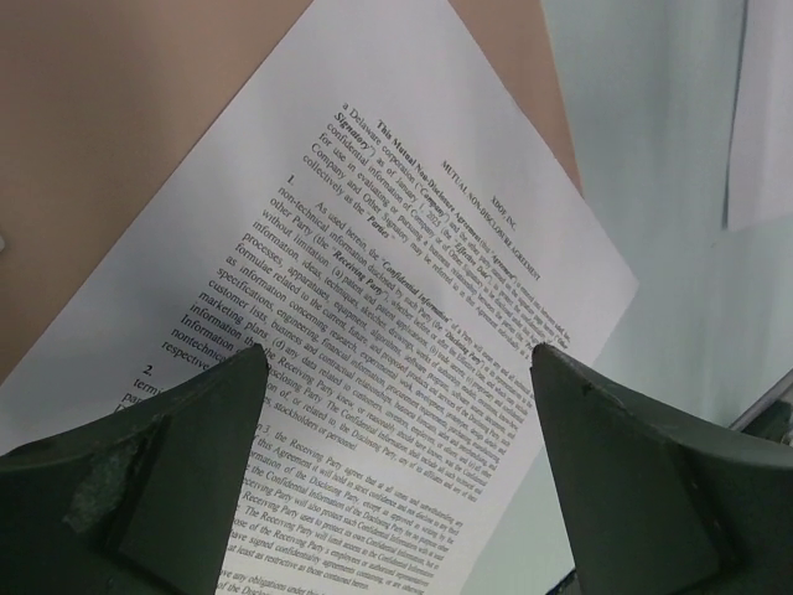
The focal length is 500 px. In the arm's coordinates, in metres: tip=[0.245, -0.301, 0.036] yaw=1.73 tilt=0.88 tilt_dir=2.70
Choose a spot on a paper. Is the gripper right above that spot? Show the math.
Paper: pixel (373, 220)
Going straight down, the gripper lands at: (341, 330)
Error right in the picture ≈ 0.014 m
Error up in the picture ≈ 0.038 m
Picture right, in the arm's axes = (cos(yaw), sin(yaw)) = (cos(1.73), sin(1.73)) = (-0.159, 0.987)
Picture up, in the arm's axes = (-sin(yaw), cos(yaw)) = (-0.987, -0.159)
Move = error right × picture right + error up × picture up = 0.014 × (-0.159, 0.987) + 0.038 × (-0.987, -0.159) = (-0.040, 0.008) m
Target = tip + move = (0.245, -0.301) + (-0.040, 0.008) = (0.205, -0.293) m
Length of the move = √((-0.040)² + 0.008²) = 0.041 m
Lined up (within 0.02 m)? 0.041 ≥ 0.02, so no
